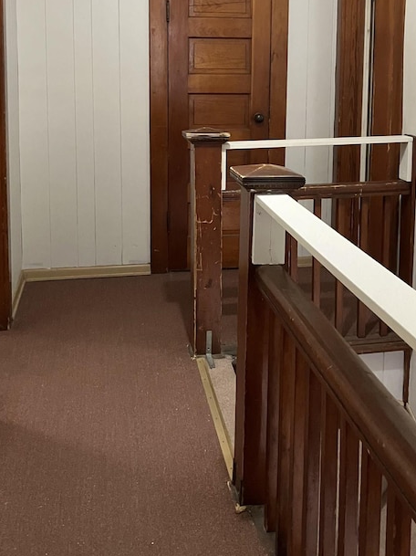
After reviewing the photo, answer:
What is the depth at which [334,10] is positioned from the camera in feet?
16.2

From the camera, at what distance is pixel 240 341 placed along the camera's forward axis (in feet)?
7.58

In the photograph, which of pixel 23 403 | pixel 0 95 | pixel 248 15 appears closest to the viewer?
pixel 23 403

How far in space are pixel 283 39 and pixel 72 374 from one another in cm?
258

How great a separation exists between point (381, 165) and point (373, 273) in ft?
10.3

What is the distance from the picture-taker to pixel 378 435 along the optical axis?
1230mm

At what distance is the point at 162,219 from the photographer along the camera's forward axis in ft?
16.5

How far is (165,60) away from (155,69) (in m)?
0.08

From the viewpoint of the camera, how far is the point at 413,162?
146 inches

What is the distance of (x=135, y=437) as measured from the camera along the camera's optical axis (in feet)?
9.45

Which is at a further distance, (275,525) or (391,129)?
(391,129)

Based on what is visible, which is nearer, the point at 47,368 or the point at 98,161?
the point at 47,368

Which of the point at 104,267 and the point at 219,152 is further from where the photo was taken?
the point at 104,267

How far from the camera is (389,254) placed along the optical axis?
12.5ft

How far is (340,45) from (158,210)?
4.96 feet

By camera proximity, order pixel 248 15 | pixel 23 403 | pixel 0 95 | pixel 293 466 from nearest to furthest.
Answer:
pixel 293 466, pixel 23 403, pixel 0 95, pixel 248 15

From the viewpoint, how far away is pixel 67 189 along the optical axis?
4.91 meters

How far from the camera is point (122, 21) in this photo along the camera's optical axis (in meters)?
4.72

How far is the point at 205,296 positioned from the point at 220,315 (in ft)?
0.36

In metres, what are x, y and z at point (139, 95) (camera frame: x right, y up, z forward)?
(-0.42, 1.10, 4.84)

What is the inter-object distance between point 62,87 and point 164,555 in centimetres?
325

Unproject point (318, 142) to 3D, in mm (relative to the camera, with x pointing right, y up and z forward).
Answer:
(510, 621, 3682)

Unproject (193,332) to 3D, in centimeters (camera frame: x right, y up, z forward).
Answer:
(-6, -24, 364)
